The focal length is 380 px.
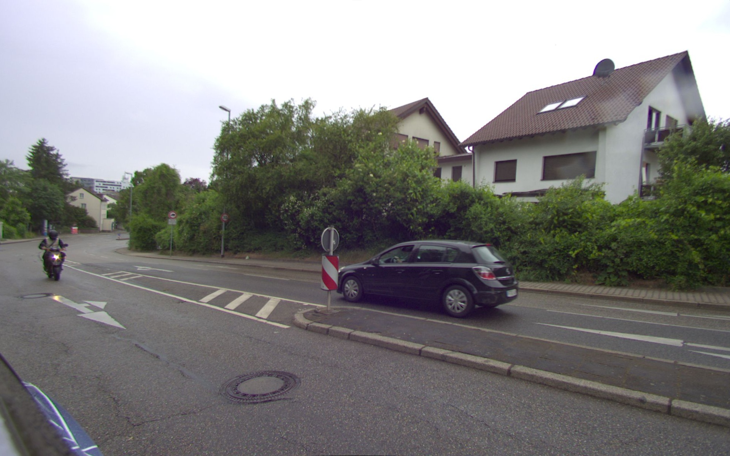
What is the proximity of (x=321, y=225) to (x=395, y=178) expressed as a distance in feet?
16.1

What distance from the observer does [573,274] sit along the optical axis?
40.1ft

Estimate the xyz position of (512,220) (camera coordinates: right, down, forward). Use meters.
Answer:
(5.83, -0.24, 14.47)

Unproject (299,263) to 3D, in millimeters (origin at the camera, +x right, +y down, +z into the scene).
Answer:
(-3315, 1986, 21120)

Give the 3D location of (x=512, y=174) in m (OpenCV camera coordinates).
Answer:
(9.67, -3.19, 23.97)

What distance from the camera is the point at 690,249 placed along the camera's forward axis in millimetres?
10407

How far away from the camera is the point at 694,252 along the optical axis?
10.3m

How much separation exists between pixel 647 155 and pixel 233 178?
78.9ft

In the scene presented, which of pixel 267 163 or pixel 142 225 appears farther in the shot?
pixel 142 225

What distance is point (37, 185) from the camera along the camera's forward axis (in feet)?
258

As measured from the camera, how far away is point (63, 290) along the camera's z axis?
1033 centimetres

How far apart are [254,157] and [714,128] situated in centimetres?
2095

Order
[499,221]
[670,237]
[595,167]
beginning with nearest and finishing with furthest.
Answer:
[670,237], [499,221], [595,167]

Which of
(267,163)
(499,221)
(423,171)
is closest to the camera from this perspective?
(499,221)

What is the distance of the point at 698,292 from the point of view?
9966mm

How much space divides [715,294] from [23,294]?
17.5m

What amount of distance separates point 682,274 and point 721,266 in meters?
0.83

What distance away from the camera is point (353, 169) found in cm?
1657

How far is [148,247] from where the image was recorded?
43.9 metres

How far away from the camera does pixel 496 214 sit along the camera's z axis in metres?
14.6

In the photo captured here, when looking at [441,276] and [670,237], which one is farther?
[670,237]

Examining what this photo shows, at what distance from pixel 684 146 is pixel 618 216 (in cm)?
378

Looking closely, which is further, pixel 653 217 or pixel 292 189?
pixel 292 189
